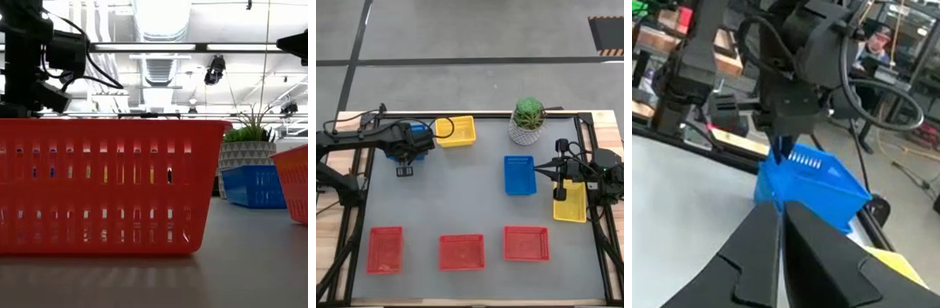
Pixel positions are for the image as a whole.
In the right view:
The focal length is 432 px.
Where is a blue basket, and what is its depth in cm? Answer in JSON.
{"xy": [811, 188], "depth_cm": 59.0}
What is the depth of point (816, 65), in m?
0.41
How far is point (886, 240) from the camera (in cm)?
69.0
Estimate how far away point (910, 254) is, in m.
2.65
